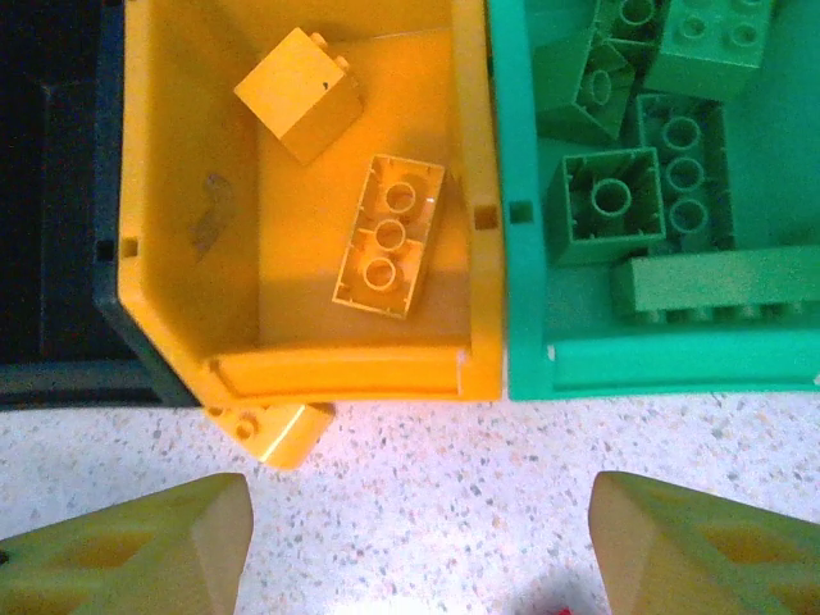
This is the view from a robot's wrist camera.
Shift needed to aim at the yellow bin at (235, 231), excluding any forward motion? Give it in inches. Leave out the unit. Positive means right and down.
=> (-3, 0)
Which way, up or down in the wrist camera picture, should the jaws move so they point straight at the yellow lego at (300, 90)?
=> up
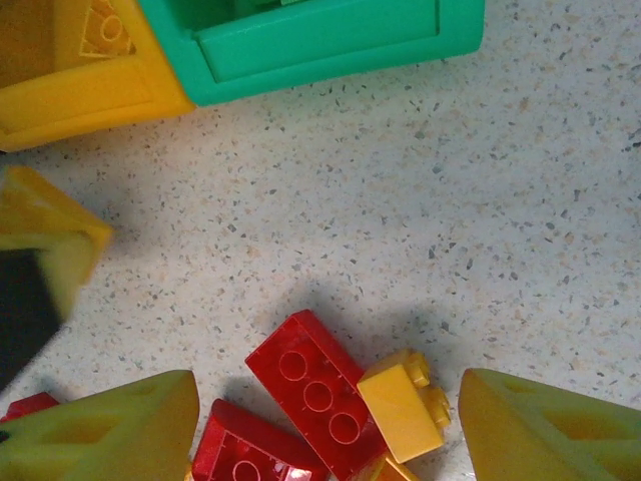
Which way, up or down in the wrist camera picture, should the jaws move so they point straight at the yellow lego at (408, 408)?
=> down
